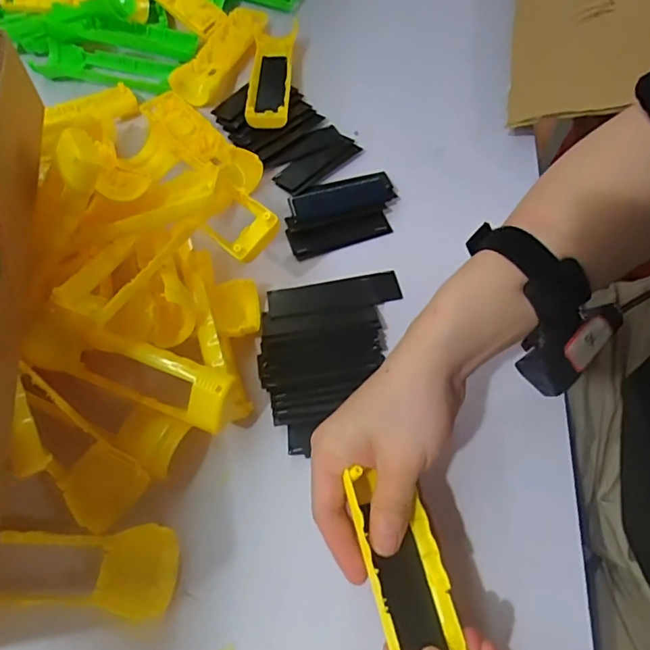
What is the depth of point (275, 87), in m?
0.542
